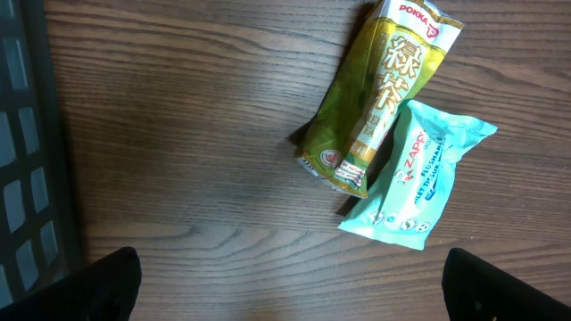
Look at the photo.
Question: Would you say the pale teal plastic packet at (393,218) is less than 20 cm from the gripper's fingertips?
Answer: yes

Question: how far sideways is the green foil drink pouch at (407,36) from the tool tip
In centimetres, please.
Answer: 7.3 right

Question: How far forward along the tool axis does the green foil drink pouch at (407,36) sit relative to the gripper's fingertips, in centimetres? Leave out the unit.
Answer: 11.7

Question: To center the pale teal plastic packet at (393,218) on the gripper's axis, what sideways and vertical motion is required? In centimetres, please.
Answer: 8.7 right, then 7.1 down

